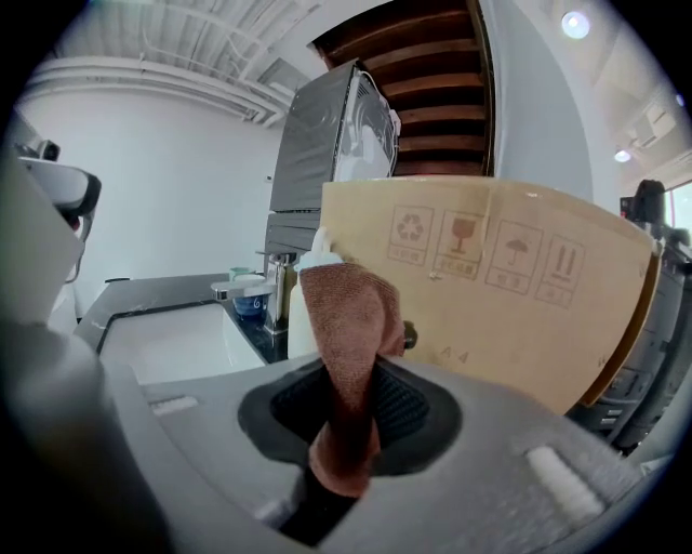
Which is closest to the camera between pixel (488,213) and pixel (350,348)?
Answer:
pixel (350,348)
Could you figure out which of pixel (444,258) and pixel (412,367) is farther away?
Answer:
pixel (444,258)
Pixel (434,172) and pixel (412,367): distance?
Answer:
201.9cm
How far are pixel (336,348) and pixel (350,348) from each other?
Answer:
0.8cm
